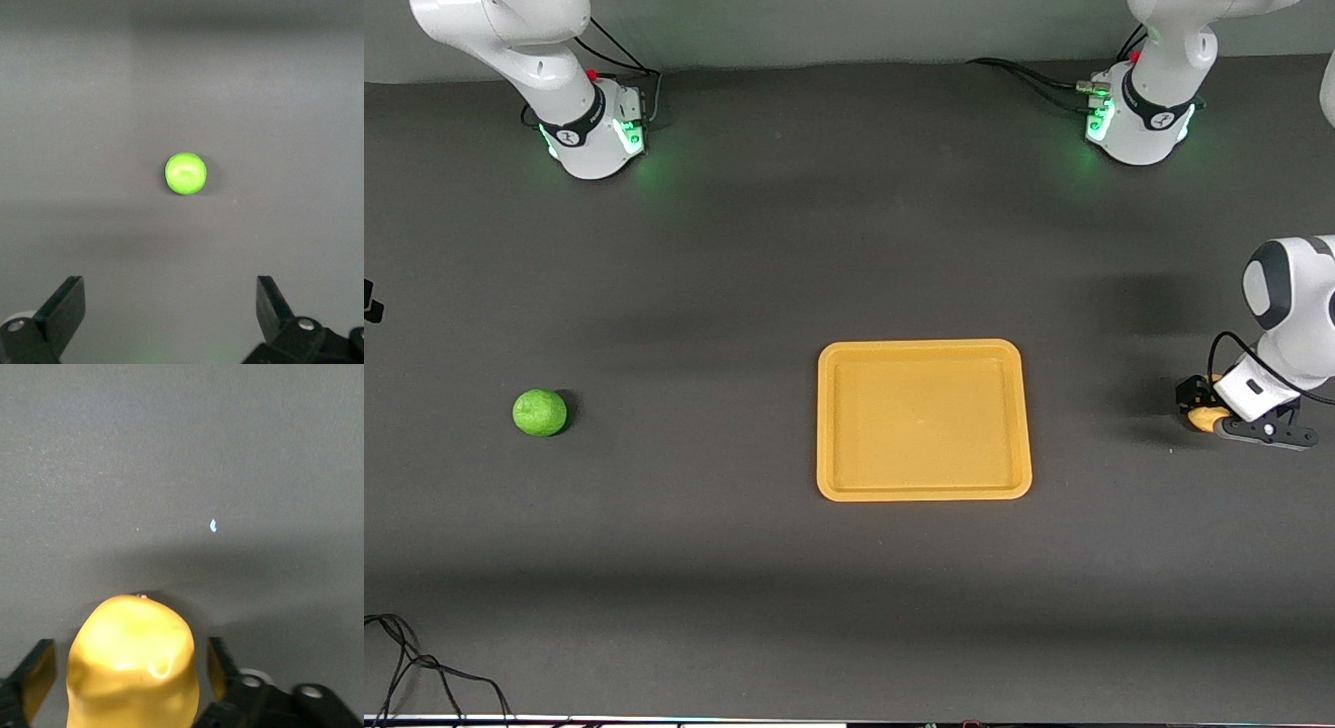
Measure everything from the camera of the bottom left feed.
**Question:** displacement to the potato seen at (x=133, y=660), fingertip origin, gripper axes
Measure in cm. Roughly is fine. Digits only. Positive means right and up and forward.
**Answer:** [0, 2, -3]

